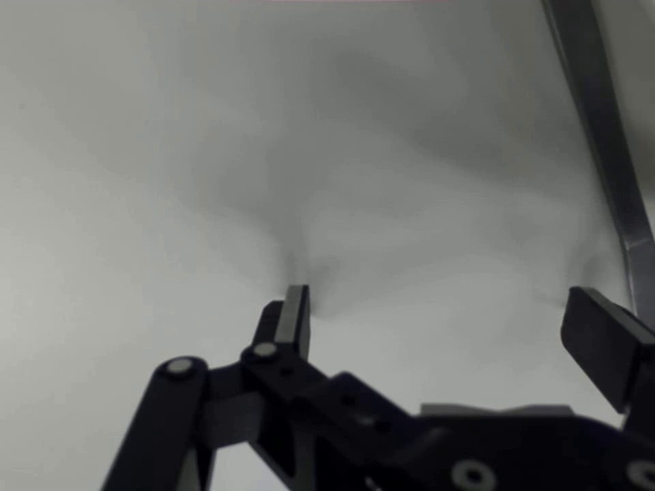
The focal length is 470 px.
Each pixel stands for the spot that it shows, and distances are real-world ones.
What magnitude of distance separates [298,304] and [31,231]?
0.092 meters

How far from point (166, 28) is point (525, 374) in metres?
0.167

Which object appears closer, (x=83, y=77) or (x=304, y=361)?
(x=304, y=361)

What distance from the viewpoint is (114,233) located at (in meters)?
0.156

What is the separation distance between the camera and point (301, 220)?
0.153 metres

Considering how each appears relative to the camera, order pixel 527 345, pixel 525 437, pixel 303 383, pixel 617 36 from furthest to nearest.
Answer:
pixel 527 345 > pixel 617 36 > pixel 303 383 > pixel 525 437

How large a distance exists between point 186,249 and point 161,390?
0.065 m

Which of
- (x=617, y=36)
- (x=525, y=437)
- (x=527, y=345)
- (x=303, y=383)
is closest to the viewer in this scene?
(x=525, y=437)

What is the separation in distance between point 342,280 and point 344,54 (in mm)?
72

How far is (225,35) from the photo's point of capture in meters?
0.136

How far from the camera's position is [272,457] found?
0.110m

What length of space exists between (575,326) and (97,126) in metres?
0.162

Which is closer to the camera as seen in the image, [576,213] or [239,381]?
[239,381]

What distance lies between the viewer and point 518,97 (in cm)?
14.0

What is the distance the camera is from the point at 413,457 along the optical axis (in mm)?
73

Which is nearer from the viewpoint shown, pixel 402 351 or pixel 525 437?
pixel 525 437

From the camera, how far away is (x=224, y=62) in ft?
0.454

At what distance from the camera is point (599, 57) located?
0.135m

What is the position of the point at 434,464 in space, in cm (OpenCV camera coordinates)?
(1.7, 3.4, 7.1)

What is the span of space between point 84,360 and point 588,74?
192 millimetres

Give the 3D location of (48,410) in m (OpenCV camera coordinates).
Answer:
(-0.104, 0.062, 0.179)

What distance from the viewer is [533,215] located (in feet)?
0.497

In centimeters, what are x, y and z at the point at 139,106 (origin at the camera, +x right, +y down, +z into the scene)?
(-5.7, -4.2, 14.3)
